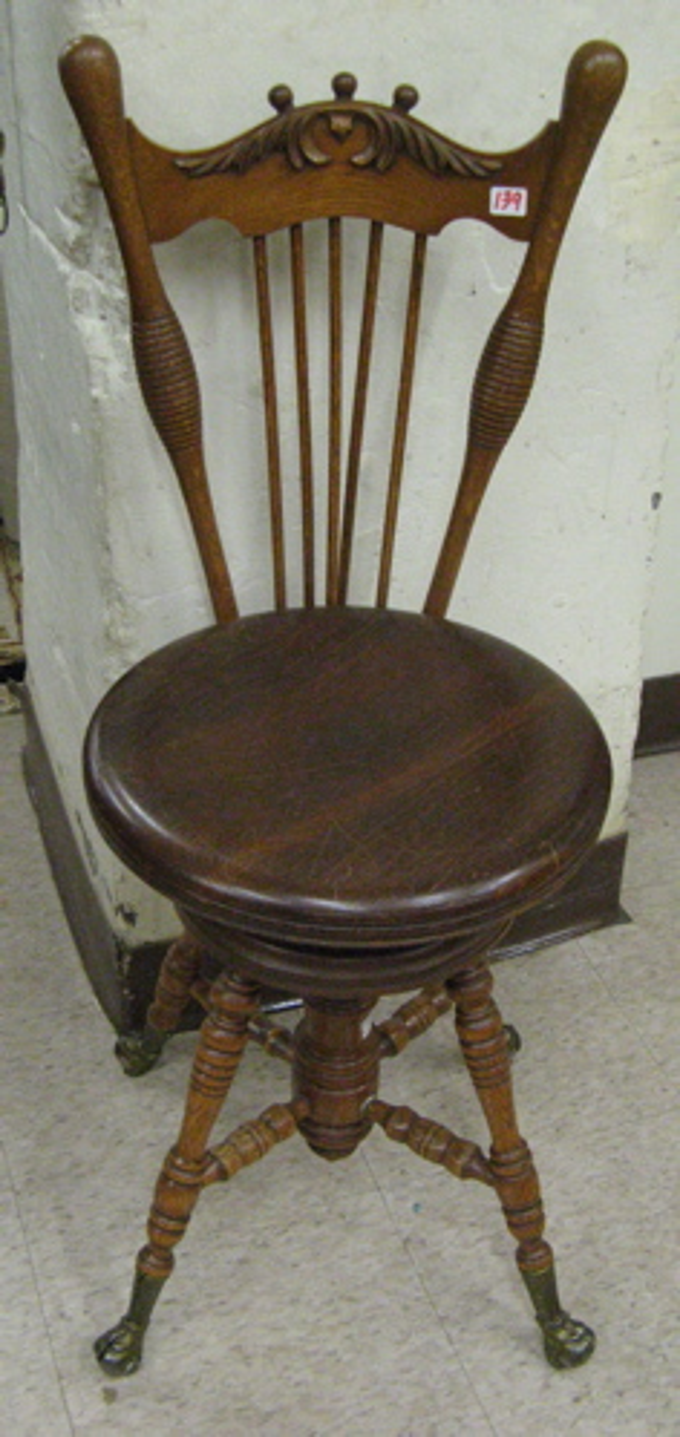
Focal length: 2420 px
the brass claw foot at column 557, row 1323 distance to camera (feet): 6
range to the carved floral ornament (feet): 6
the turned stile at column 148, row 303 depth value (feet): 5
